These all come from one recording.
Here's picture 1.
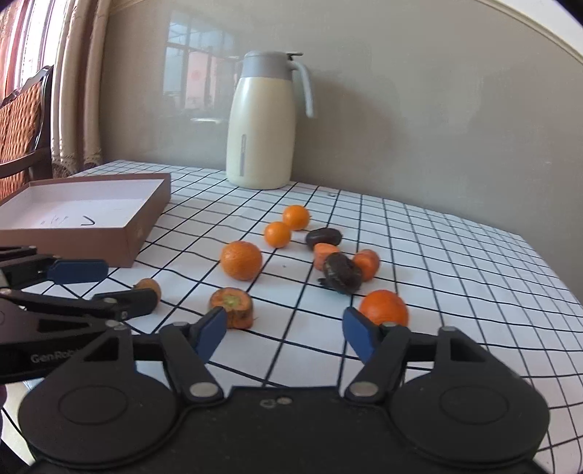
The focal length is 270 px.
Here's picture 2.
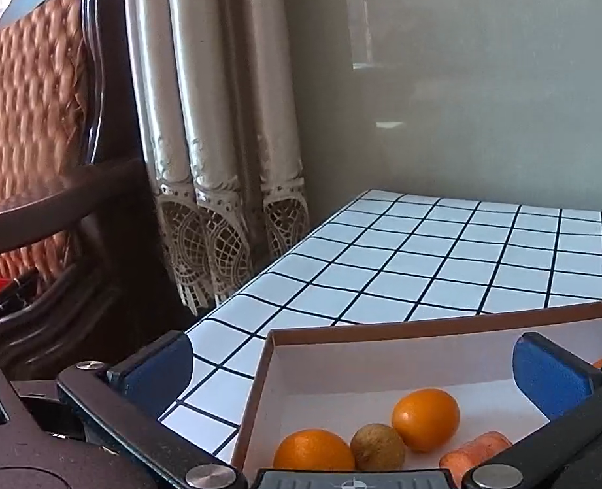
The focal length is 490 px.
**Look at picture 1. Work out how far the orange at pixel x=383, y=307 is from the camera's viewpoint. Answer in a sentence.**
As far as I can tell, the orange at pixel x=383, y=307 is 19.5 cm from the camera.

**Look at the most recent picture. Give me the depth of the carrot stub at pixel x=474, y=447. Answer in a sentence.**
The range from the camera to the carrot stub at pixel x=474, y=447 is 19.1 cm.

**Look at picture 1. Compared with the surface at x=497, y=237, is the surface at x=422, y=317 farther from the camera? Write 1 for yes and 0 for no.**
0

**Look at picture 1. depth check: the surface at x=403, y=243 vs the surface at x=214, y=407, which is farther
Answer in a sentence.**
As for the surface at x=403, y=243 and the surface at x=214, y=407, the farther away is the surface at x=403, y=243.

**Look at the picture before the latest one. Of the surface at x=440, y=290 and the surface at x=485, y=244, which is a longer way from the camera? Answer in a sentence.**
Of the pair the surface at x=440, y=290 and the surface at x=485, y=244, the one farther out is the surface at x=485, y=244.

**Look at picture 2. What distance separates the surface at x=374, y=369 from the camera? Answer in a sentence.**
The distance between the lens and the surface at x=374, y=369 is 26.4 cm.

